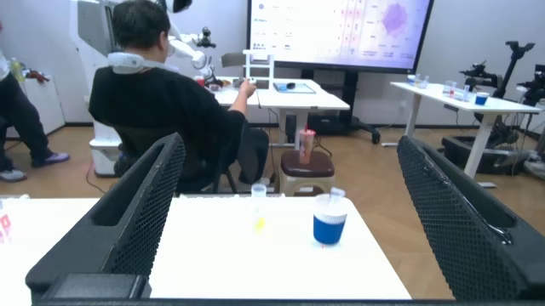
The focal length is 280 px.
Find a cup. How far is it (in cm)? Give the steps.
Pixel: (307, 134)
Edge pixels: (306, 129), (306, 163)
Apparent span = 163 - 129 = 34 px
Real span ≈ 18.8 cm
Distance = focal length * real span / apparent span = 280 * 18.8 / 34 = 154.8 cm
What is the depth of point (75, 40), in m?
1.92
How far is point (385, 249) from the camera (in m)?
1.60
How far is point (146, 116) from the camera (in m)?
1.09
